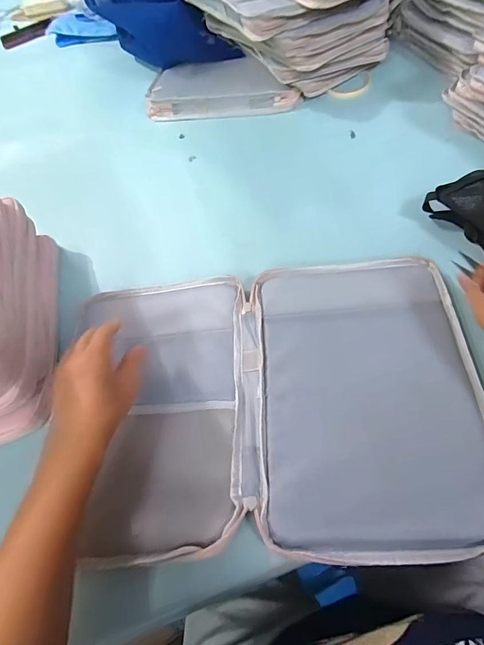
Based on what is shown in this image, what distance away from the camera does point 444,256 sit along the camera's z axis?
44.5cm

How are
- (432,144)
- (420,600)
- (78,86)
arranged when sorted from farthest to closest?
(78,86) > (432,144) > (420,600)

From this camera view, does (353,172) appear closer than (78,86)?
Yes

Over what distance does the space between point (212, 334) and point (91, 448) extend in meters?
0.19

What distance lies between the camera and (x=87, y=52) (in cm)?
89.7

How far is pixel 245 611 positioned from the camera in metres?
0.45

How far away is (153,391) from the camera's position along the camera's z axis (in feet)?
1.40

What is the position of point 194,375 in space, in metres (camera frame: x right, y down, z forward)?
(-0.054, 0.060, 0.434)

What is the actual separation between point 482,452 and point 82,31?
1.22 metres

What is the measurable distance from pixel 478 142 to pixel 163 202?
0.50 meters

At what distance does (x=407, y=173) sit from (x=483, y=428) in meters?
0.37

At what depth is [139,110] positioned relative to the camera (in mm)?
758

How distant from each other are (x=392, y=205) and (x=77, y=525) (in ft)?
1.68

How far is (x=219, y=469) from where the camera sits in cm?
37.5

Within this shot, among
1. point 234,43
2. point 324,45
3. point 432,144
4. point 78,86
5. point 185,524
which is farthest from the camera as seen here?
point 78,86

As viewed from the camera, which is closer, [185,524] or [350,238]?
[185,524]

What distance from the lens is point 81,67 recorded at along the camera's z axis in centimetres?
87.5

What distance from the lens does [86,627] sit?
35.3 cm

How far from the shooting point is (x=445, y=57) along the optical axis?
0.62 metres

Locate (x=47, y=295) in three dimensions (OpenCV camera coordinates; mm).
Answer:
(-263, -38, 519)

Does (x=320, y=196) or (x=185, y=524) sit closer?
(x=185, y=524)

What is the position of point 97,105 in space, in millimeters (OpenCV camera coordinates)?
(-313, -472, 801)

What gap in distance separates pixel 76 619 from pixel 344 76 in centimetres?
85.3
